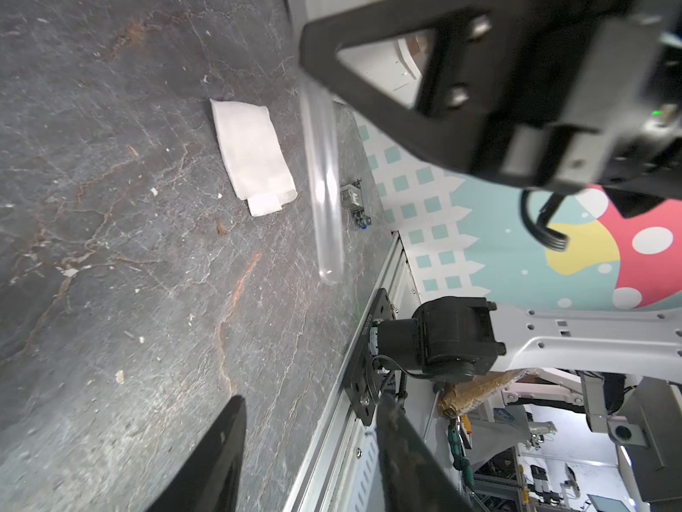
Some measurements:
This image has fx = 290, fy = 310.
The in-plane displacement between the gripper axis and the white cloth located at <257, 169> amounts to 4.4 cm to the left and 3.2 cm up.
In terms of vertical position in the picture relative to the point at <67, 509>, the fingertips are further up.
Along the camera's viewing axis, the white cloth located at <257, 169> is 25.3 cm out.
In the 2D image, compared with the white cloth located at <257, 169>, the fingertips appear lower.
